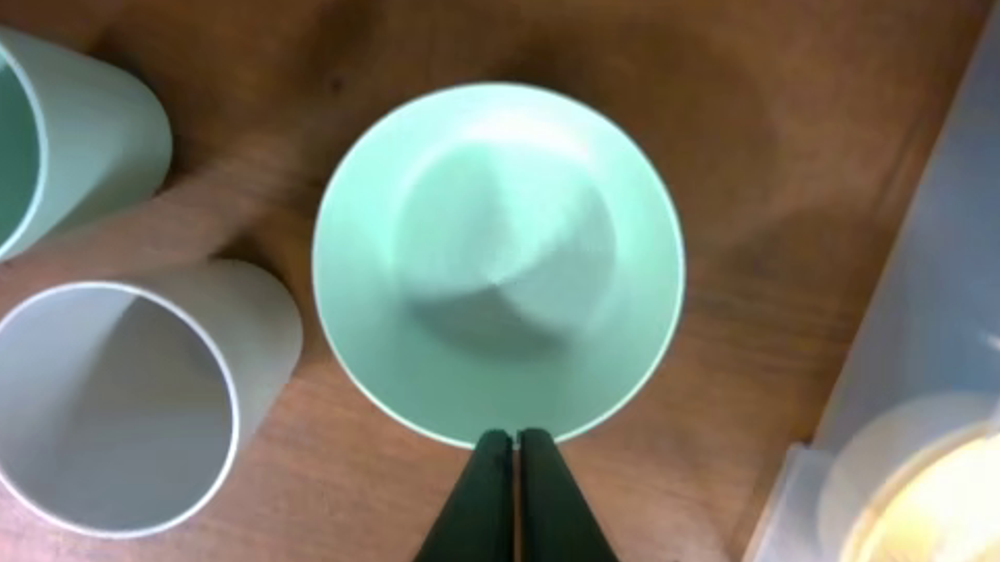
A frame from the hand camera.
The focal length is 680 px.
(1) Left or right: where is the round white cup at 135,368 relative to the jaws?
[a] left
[b] right
Solution: a
(2) If the gripper moves 200 mm in the direction it points, is it still short of the round white cup at 135,368, or not?
[a] Yes
[b] No
Solution: b
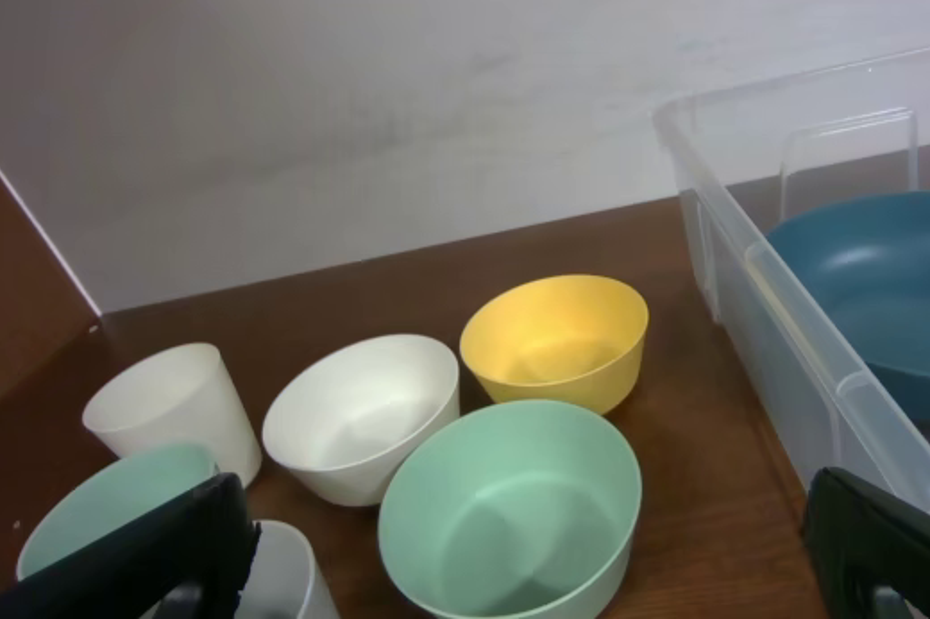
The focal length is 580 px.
(3) Left or right: where is the round white cup at 367,403 relative to the jaws?
[a] left
[b] right
Solution: a
(4) If the gripper moves 140 mm in the direction it points, is it still short of the round white cup at 367,403, or not?
[a] Yes
[b] No
Solution: a
